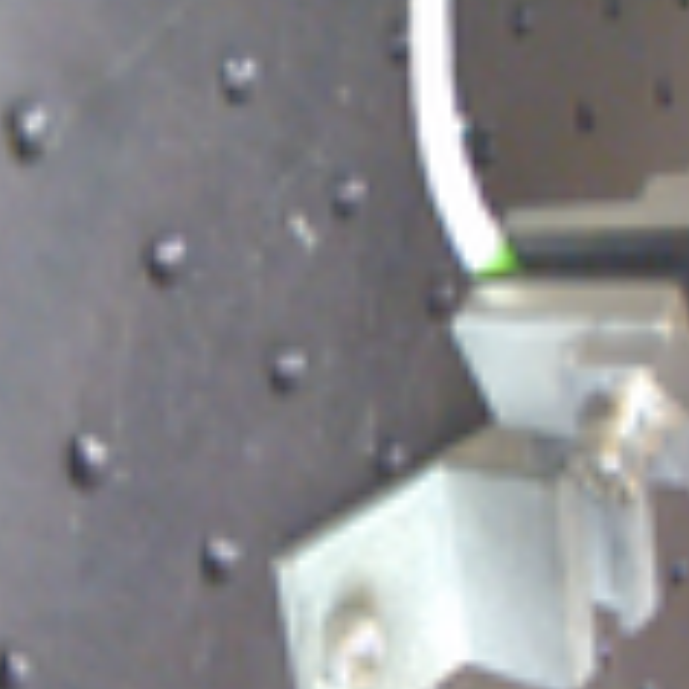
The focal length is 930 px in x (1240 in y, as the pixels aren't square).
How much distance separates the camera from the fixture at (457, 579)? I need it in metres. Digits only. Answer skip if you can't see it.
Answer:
0.162
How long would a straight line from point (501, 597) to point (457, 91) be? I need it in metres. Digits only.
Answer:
0.069
